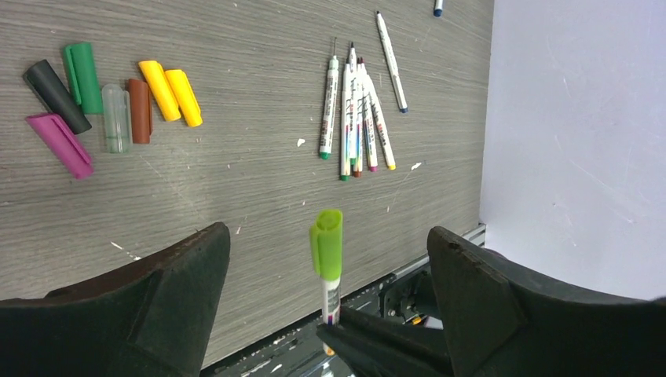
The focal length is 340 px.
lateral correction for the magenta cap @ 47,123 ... left
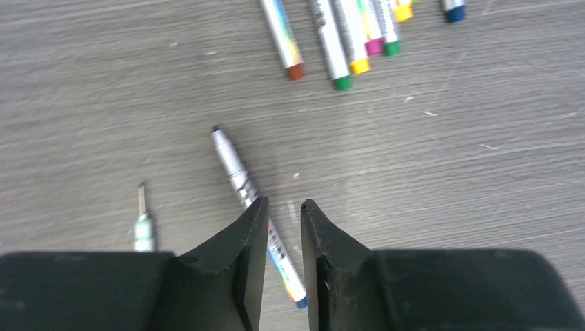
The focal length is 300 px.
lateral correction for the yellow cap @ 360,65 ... right
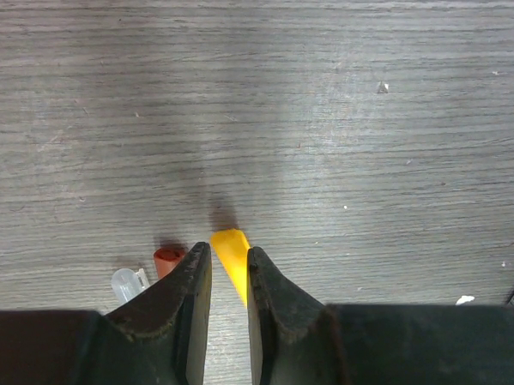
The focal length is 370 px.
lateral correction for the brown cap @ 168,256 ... left
